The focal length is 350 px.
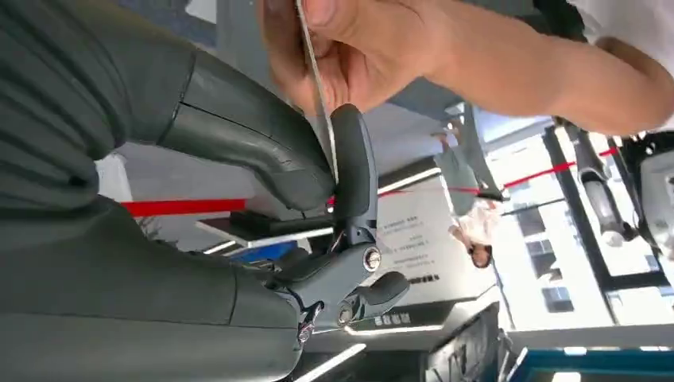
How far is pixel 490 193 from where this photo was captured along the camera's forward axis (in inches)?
127.15

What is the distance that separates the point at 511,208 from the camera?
5610mm

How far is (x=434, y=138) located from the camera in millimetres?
4582
